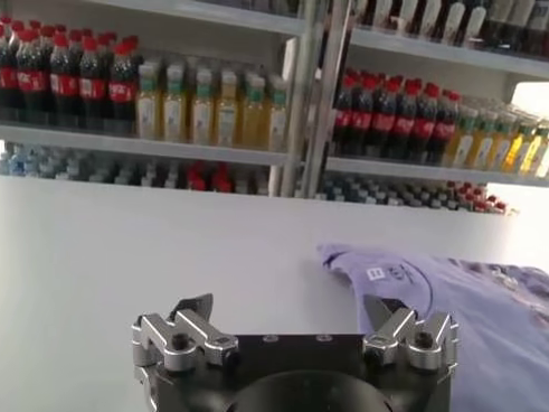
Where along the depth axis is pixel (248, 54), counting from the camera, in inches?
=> 52.2 inches.
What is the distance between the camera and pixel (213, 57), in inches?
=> 50.9 inches.
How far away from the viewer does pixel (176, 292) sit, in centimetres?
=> 32.5 centimetres.
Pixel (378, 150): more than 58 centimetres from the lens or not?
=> Yes.
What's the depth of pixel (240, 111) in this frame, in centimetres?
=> 105.1 centimetres.
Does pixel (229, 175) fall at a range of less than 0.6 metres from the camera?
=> No.
